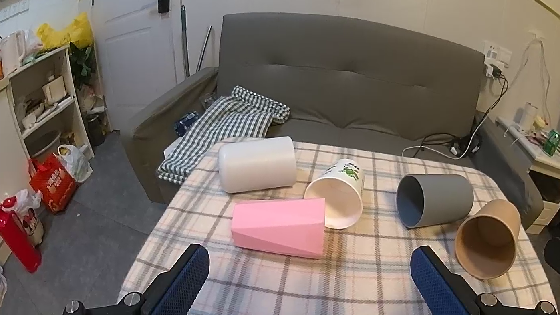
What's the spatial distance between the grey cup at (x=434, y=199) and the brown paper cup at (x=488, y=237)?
130 mm
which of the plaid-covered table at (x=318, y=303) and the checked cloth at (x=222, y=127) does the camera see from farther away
the checked cloth
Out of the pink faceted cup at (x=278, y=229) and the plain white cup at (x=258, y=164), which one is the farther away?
the plain white cup
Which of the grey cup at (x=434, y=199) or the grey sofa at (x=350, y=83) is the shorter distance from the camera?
the grey cup
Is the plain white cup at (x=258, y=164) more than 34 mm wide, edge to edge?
yes
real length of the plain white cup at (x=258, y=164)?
102 mm
